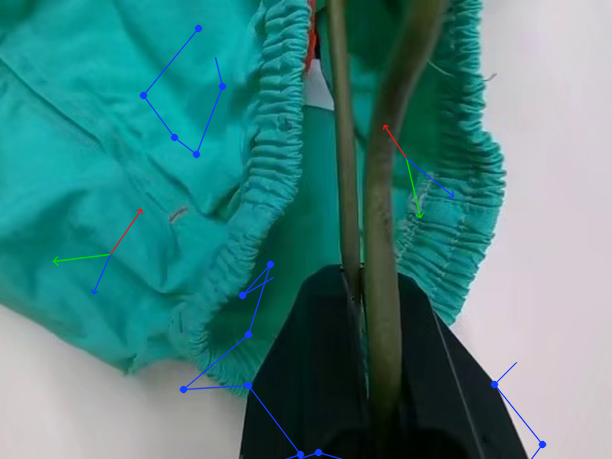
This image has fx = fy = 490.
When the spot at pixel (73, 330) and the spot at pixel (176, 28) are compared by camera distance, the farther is the spot at pixel (176, 28).
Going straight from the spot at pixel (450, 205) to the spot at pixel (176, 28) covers 96 mm.
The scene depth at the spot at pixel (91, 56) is 147 mm.
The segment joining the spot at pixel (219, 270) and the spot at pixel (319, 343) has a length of 35 mm.
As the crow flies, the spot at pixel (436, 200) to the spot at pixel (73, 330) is 97 mm.
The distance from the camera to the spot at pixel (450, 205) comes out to 113 mm.
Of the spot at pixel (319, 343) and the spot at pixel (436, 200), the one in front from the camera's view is the spot at pixel (319, 343).
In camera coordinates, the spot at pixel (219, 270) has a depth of 95 mm.
